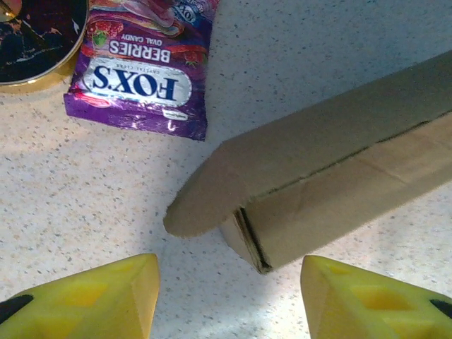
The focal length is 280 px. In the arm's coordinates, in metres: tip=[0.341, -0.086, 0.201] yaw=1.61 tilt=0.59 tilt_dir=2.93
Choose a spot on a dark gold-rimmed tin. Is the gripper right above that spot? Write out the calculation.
Dark gold-rimmed tin: at (32, 32)
Where the gripper would land: (200, 221)
Error right in the image ≈ -0.155 m
Error up in the image ≈ 0.174 m
Image right, in the arm's axes = (cos(yaw), sin(yaw)) = (cos(1.61), sin(1.61)) = (-0.039, 0.999)
Image up, in the arm's axes = (-sin(yaw), cos(yaw)) = (-0.999, -0.039)
Move = error right × image right + error up × image up = -0.155 × (-0.039, 0.999) + 0.174 × (-0.999, -0.039) = (-0.168, -0.162) m
Target = tip + move = (0.341, -0.086) + (-0.168, -0.162) = (0.173, -0.248) m
Distance to move = √((-0.168)² + (-0.162)²) = 0.233 m
Lined up (within 0.02 m)? 0.233 ≥ 0.02, so no
